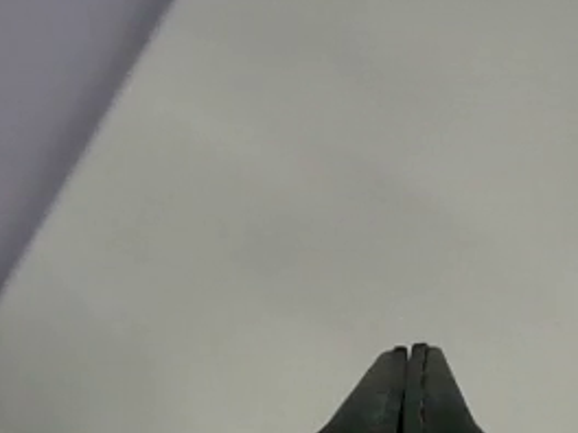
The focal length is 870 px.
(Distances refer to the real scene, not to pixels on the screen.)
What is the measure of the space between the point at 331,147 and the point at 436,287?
0.420 feet

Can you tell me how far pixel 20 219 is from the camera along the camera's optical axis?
0.727 metres

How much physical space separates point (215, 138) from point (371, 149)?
14.0cm

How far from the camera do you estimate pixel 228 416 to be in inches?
19.69

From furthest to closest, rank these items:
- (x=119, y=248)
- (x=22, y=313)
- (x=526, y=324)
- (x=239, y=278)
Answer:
(x=22, y=313) → (x=119, y=248) → (x=239, y=278) → (x=526, y=324)

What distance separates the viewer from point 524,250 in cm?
40.9

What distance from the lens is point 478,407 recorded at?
39.4 cm

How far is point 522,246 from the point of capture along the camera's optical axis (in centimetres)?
41.0

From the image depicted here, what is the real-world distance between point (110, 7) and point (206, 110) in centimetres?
13.6

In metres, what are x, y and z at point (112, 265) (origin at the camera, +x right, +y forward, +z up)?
(-0.119, 0.628, -0.035)

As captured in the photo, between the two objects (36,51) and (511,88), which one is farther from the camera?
(36,51)

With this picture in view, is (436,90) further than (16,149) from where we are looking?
No

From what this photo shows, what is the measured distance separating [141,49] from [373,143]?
11.31 inches

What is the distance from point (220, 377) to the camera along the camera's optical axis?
0.517 m

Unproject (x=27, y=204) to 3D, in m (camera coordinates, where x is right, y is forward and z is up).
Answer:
(-0.202, 0.726, 0.008)

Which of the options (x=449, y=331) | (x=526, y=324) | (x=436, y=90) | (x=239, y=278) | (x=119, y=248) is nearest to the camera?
(x=526, y=324)

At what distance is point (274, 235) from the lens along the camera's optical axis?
0.531 meters

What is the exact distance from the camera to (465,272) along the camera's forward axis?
427 millimetres

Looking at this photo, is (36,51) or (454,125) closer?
(454,125)

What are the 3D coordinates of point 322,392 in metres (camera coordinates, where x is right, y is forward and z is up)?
(0.019, 0.461, -0.094)

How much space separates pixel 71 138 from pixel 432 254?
376 mm

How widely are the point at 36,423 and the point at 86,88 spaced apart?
0.846 feet

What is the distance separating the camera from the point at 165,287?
1.904 ft
